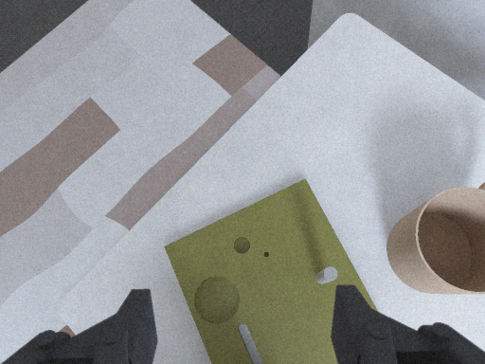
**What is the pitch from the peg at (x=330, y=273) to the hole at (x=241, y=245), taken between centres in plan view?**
74 millimetres

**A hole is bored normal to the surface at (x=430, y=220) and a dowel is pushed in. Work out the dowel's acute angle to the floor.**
90°

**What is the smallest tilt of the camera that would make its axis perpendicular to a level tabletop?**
17°

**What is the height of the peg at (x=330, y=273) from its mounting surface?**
67 millimetres

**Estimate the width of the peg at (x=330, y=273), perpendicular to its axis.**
10 millimetres

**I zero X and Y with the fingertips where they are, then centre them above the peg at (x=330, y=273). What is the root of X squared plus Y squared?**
50 millimetres

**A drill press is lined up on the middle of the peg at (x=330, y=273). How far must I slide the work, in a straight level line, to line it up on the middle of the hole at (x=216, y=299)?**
91 millimetres

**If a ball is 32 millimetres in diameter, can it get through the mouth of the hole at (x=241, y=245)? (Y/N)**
N

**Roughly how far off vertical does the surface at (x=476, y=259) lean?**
2°

